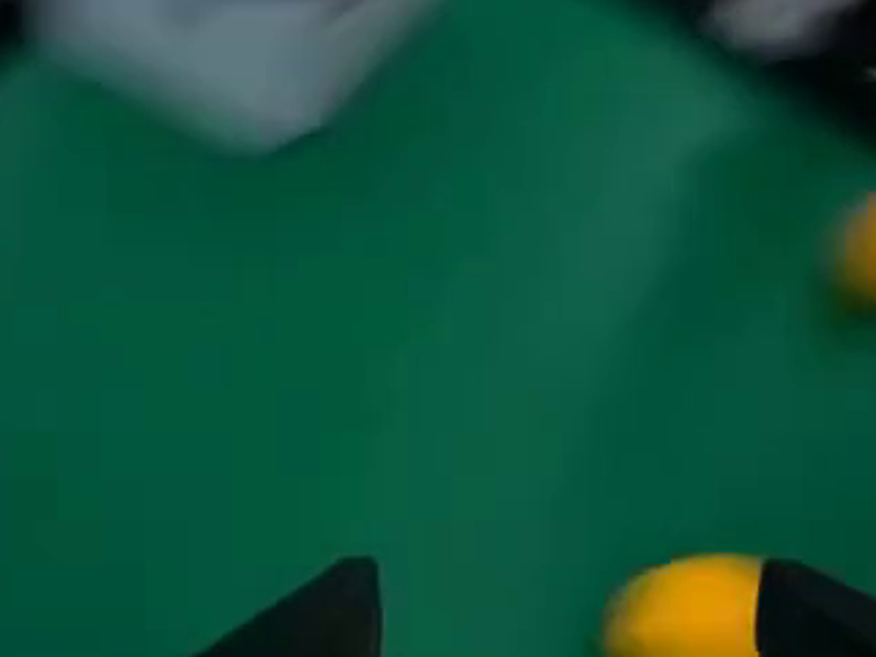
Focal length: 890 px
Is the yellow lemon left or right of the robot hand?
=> right
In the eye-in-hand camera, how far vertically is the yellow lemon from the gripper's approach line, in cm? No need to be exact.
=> down: 10
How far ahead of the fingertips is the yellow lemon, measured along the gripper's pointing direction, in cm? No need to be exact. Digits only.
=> 16
